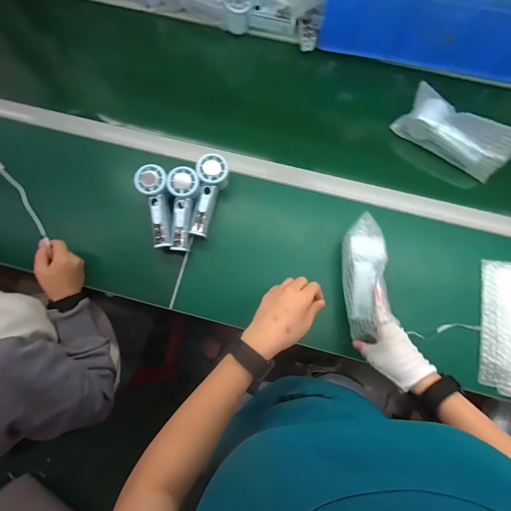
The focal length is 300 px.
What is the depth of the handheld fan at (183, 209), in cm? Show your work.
Edges: (182, 166), (182, 251)
True span ≈ 16.0 cm
Span in the image = 251 - 166 = 85 px
Depth = focal length * true span / span in the image = 300 * 16.0 / 85 = 56.5 cm
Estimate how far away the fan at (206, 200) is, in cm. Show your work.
Edges: (213, 153), (205, 238)
True span ≈ 16.4 cm
Span in the image = sqrt((213 - 205)^2 + (238 - 153)^2) = 85 px
Depth = focal length * true span / span in the image = 300 * 16.4 / 85 = 57.9 cm
